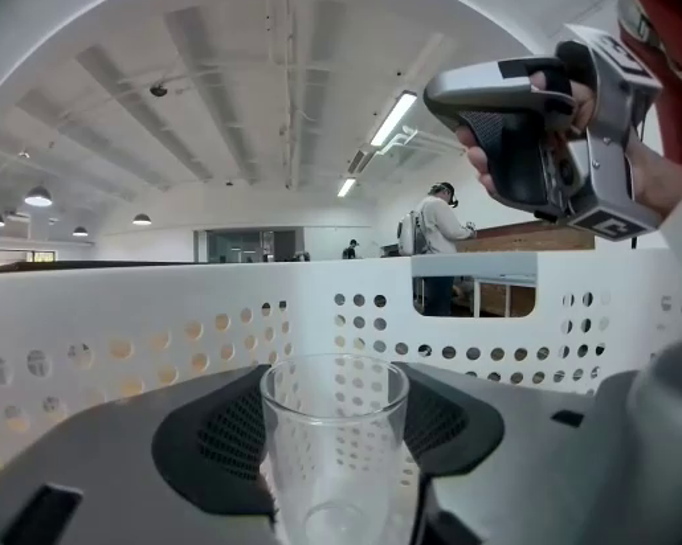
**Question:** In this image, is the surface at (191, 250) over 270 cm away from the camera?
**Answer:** yes

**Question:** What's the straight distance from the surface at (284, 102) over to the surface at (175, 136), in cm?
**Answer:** 268.7

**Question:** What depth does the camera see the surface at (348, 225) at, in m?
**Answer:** 6.664

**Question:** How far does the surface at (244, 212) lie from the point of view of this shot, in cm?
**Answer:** 578.7

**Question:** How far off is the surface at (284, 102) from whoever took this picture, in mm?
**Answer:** 2629

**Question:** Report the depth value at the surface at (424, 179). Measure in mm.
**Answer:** 4362

